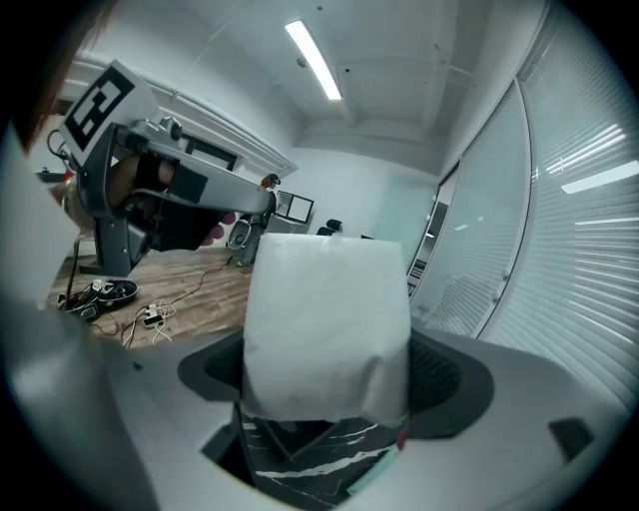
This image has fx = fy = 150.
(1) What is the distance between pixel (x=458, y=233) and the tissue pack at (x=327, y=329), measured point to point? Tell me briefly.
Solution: 1.38 metres or so.
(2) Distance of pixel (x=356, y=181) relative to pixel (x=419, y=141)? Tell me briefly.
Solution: About 1.46 metres apart.
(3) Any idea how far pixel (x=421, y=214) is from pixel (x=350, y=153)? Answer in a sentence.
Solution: They're about 1.79 metres apart.
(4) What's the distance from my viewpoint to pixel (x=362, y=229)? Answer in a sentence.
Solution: The depth is 2.66 metres.
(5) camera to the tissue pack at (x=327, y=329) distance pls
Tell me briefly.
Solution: Around 0.07 metres.
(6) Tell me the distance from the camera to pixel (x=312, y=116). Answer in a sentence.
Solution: Pixel (x=312, y=116) sits about 2.86 metres away.
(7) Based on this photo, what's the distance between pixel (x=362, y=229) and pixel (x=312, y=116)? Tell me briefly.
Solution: Somewhere around 3.03 metres.
